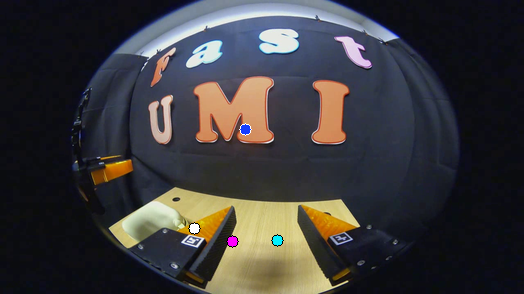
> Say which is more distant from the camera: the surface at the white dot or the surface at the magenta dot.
The surface at the magenta dot.
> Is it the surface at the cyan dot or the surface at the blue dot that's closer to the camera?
The surface at the cyan dot.
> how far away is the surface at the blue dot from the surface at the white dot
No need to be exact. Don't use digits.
Twenty inches.
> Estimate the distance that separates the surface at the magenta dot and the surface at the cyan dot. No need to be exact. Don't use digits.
Seven inches.
